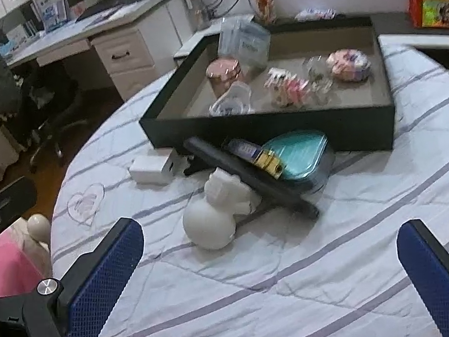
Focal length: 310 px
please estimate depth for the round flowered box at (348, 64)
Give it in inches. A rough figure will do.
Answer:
15
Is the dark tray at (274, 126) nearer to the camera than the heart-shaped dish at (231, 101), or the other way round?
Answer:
dark tray
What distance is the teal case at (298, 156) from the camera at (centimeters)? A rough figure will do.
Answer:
27
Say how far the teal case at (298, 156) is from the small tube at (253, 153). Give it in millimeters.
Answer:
40
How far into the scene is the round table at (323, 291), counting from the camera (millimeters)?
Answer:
199
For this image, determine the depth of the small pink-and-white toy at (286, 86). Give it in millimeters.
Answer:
355
